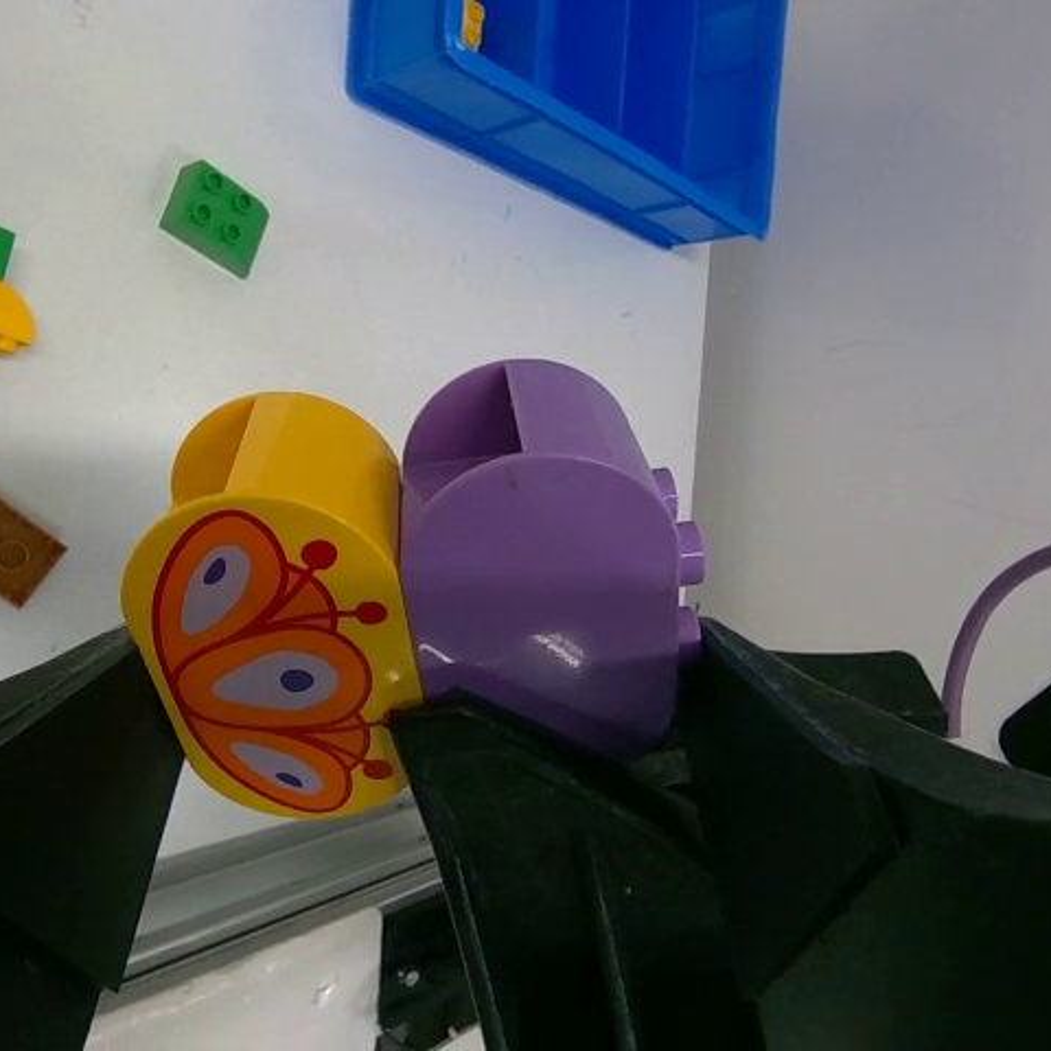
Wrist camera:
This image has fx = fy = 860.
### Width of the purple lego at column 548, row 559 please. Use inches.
That'd be about 1.7 in.

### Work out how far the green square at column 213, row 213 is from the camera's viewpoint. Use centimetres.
Approximately 38.7 cm.

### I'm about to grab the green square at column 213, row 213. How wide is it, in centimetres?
Something like 4.4 cm.

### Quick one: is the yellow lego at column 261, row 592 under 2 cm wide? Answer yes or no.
No

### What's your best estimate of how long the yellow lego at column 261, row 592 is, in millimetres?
About 67 mm, I think.

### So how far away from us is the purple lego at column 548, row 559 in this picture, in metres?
0.114 m from the camera.

